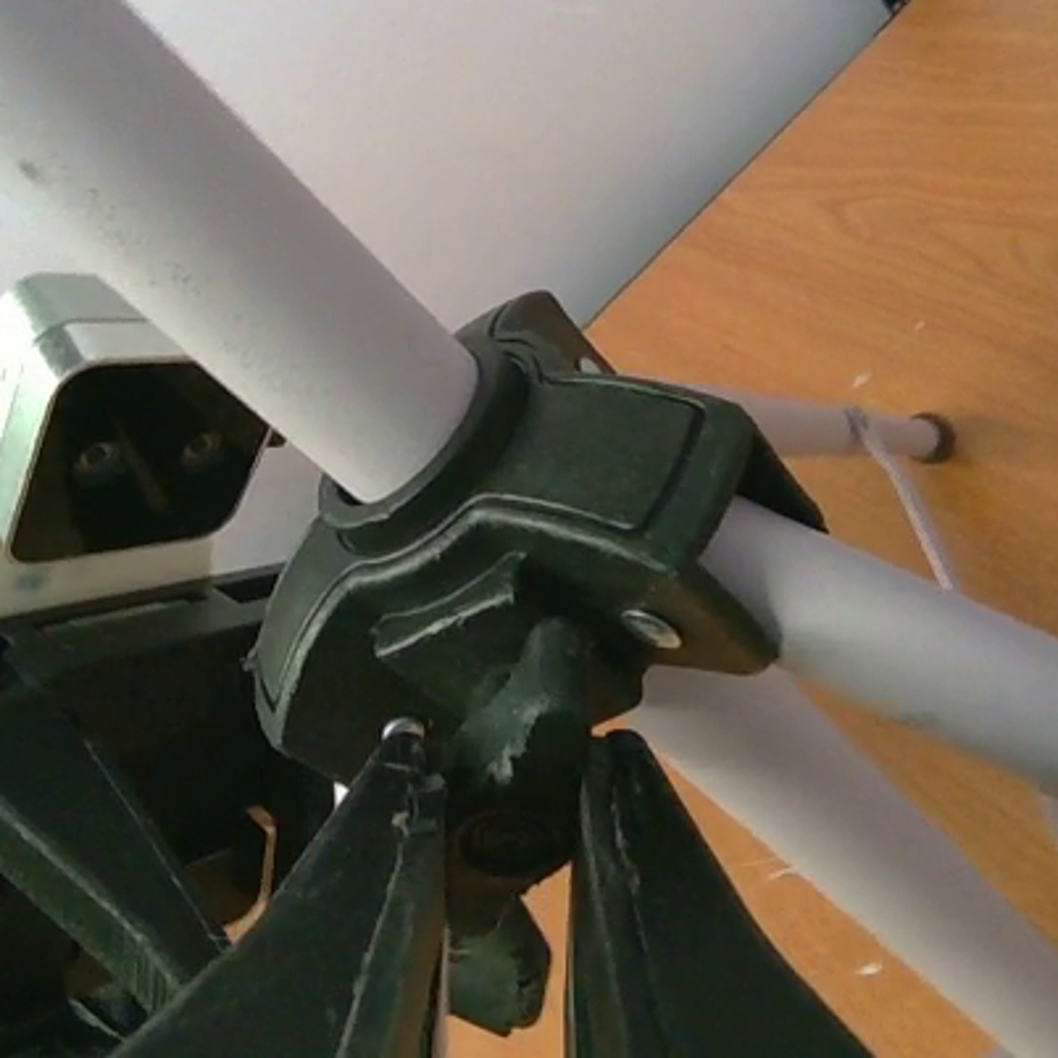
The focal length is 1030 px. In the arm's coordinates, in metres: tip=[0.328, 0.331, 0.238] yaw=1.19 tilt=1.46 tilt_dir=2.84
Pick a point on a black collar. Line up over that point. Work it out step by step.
Black collar: pixel (501, 559)
Spot straight below the gripper: (514, 772)
Offset right in the image ≈ 0.009 m
Offset up in the image ≈ 0.010 m
Image right, in the arm's axes = (cos(yaw), sin(yaw)) = (cos(1.19), sin(1.19)) = (0.372, 0.928)
Image up, in the arm's axes = (-sin(yaw), cos(yaw)) = (-0.928, 0.372)
Move = offset right × image right + offset up × image up = 0.009 × (0.372, 0.928) + 0.010 × (-0.928, 0.372) = (-0.006, 0.012) m
Target = tip + move = (0.328, 0.331) + (-0.006, 0.012) = (0.322, 0.343) m
Distance to move = √((-0.006)² + 0.012²) = 0.013 m
Lined up already (within 0.02 m)? 0.013 < 0.02, so yes
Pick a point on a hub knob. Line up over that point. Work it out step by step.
Hub knob: pixel (519, 748)
Spot straight below the gripper: (514, 772)
Offset right in the image ≈ 0.007 m
Offset up in the image ≈ -0.006 m (as if seen from straight overhead; perspective puts the point's pixel above the landing spot)
Image right, in the arm's axes = (cos(yaw), sin(yaw)) = (cos(1.19), sin(1.19)) = (0.372, 0.928)
Image up, in the arm's axes = (-sin(yaw), cos(yaw)) = (-0.928, 0.372)
Move = offset right × image right + offset up × image up = 0.007 × (0.372, 0.928) + (-0.006) × (-0.928, 0.372) = (0.008, 0.004) m
Target = tip + move = (0.328, 0.331) + (0.008, 0.004) = (0.336, 0.335) m
Distance to move = √(0.008² + 0.004²) = 0.009 m
Lined up already (within 0.02 m)? 0.009 < 0.02, so yes
